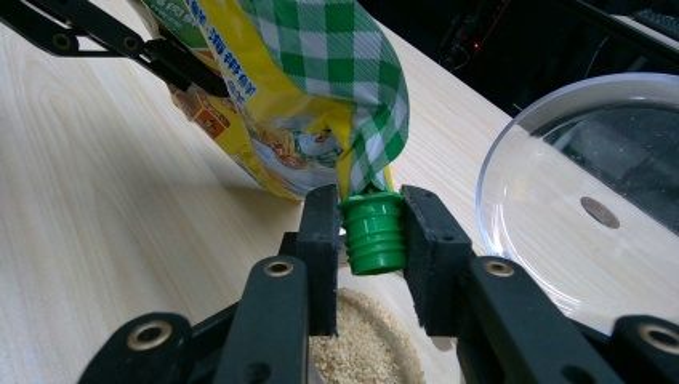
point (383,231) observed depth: 9.6 cm
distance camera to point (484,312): 6.5 cm
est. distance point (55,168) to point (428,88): 44.2 cm
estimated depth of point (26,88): 26.0 cm
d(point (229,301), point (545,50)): 188.9 cm
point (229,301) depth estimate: 20.1 cm
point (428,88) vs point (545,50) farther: point (545,50)
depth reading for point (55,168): 22.2 cm
